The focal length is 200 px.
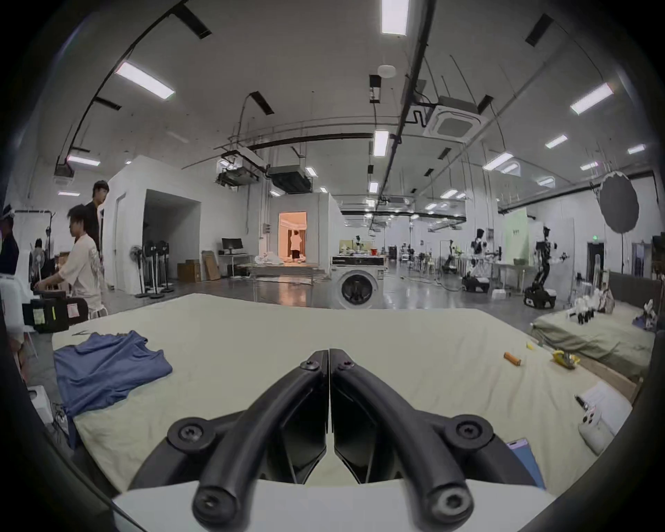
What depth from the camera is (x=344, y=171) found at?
8844mm

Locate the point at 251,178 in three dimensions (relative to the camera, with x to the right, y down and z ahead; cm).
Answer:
(-280.3, -302.3, 601.3)

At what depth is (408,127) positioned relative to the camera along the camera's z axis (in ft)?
17.75

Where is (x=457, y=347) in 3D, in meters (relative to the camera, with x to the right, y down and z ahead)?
(0.449, 0.293, 0.578)

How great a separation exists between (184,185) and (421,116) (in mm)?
6104

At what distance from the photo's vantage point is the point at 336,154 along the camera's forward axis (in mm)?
7869

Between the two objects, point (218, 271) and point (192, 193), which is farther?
point (218, 271)

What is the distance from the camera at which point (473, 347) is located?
563 millimetres

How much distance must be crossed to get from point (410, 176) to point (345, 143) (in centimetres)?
362.8

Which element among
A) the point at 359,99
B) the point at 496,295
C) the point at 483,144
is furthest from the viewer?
the point at 483,144

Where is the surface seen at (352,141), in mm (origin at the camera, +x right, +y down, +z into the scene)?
(782, -4981, 6826)

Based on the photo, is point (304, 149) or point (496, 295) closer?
point (496, 295)

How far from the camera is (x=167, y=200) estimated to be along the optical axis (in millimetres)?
4039

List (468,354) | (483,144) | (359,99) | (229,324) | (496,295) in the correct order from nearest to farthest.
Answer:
(468,354)
(229,324)
(496,295)
(359,99)
(483,144)

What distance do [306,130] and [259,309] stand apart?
6.91 meters

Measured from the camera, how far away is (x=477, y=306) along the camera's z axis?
9.500ft

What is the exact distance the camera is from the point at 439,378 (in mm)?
429

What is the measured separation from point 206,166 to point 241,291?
645.1 centimetres

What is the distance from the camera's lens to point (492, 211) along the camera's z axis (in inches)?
212.47

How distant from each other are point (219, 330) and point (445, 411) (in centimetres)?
82.8

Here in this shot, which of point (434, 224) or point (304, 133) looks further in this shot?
point (434, 224)

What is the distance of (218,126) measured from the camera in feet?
16.47

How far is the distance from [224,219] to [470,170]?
350.21 inches
